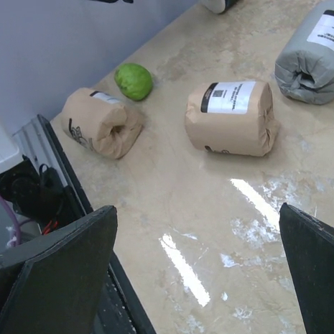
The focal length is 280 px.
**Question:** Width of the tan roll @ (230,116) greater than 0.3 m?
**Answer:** No

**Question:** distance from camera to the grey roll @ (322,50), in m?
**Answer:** 0.383 m

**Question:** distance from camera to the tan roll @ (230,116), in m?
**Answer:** 0.387 m

